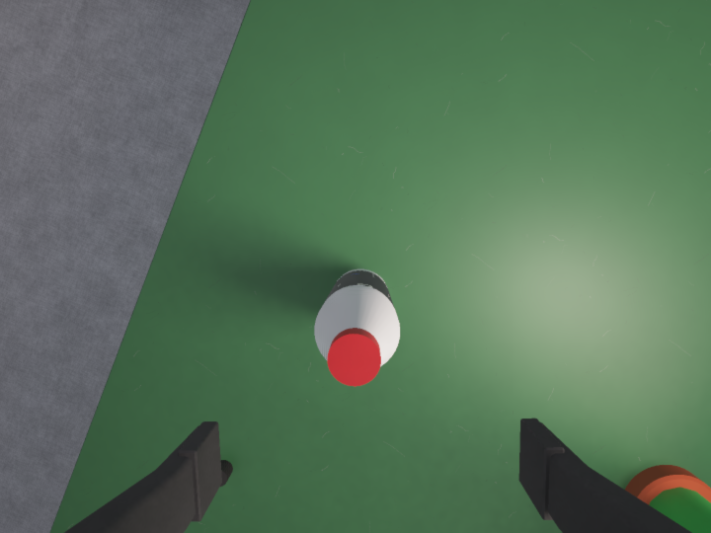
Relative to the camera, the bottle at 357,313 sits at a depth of 24 cm.
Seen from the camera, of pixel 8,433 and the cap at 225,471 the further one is pixel 8,433.
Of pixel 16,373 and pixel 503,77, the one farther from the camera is pixel 16,373.
